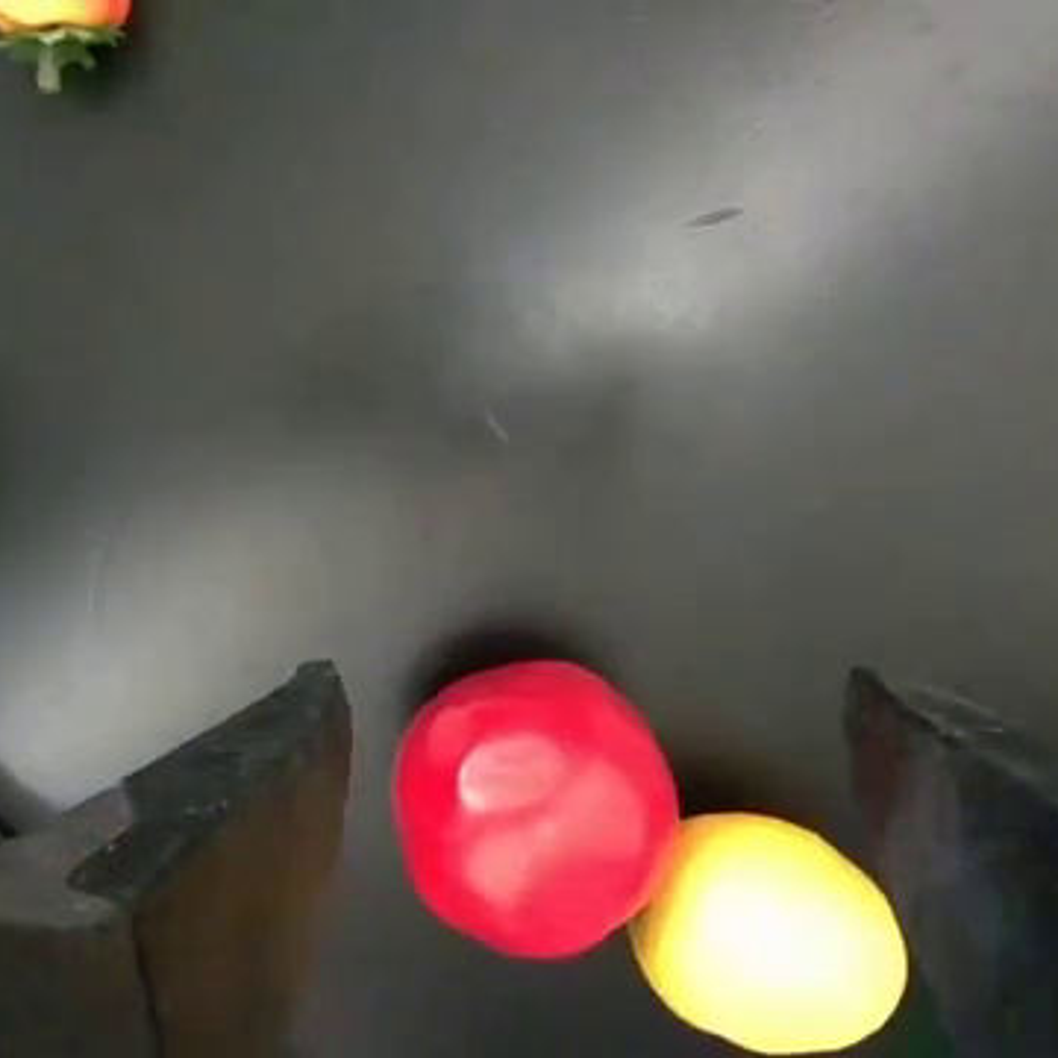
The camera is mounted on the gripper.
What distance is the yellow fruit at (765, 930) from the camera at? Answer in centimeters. Approximately 23.4 cm
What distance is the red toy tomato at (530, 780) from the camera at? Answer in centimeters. Approximately 21.3 cm
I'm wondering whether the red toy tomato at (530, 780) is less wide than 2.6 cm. No
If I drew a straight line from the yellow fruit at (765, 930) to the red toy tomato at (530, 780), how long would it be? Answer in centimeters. Approximately 7.6 cm
